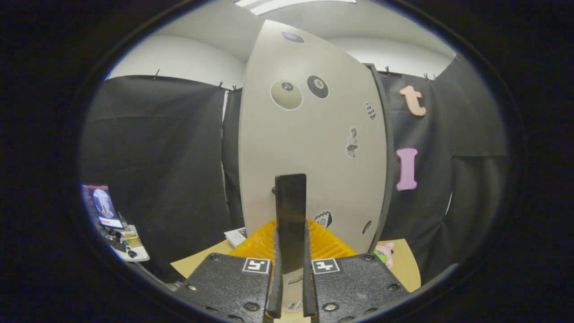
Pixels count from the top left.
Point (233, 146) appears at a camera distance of 107.3 centimetres.
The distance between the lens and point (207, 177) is 97.5 centimetres.
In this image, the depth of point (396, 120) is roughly 72.5 centimetres.
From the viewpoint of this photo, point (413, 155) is 68.2 centimetres away.
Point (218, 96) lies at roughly 102.4 centimetres from the camera.
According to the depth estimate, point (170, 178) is 73.8 centimetres from the camera.
